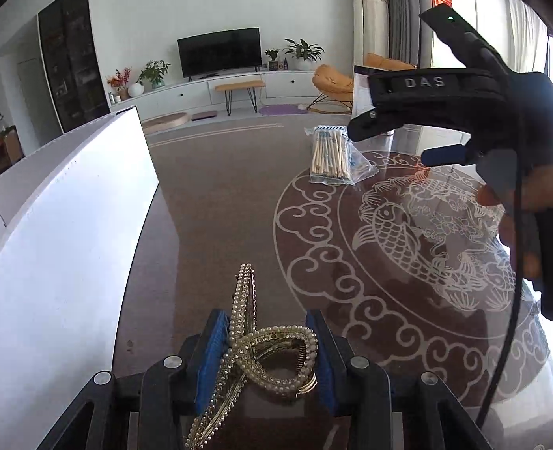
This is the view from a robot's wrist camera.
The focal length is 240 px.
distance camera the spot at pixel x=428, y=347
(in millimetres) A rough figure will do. 113 millimeters
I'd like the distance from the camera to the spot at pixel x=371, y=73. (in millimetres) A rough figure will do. 317 millimeters
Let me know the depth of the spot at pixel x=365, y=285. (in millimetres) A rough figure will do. 150 millimeters
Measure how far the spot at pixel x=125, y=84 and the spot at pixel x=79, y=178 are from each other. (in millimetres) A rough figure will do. 3039 millimeters
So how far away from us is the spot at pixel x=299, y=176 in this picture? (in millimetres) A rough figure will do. 256 millimeters
